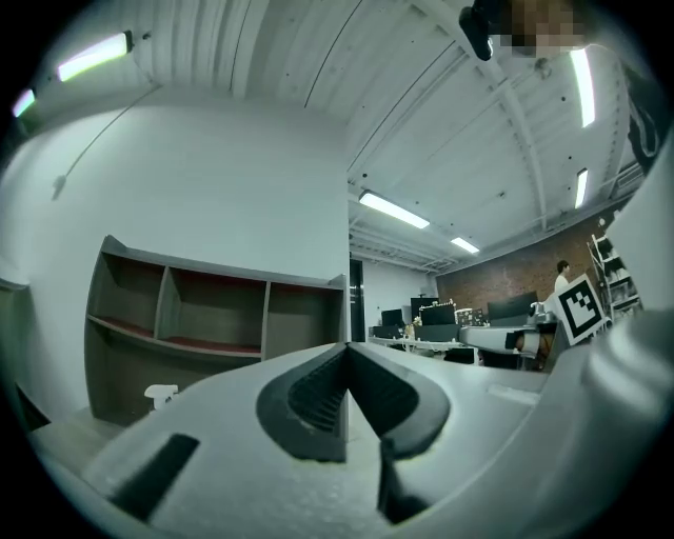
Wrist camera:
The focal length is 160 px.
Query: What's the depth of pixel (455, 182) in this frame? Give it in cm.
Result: Close to 171.9 centimeters.
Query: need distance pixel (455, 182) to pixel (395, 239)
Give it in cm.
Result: Roughly 146.8 centimeters.
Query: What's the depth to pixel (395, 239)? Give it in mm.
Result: Around 2968 millimeters.
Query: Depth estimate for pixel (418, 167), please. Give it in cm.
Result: Looks like 158.6 centimeters.
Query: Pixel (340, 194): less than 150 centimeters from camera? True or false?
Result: true
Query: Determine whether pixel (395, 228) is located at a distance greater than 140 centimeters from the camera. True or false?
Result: true
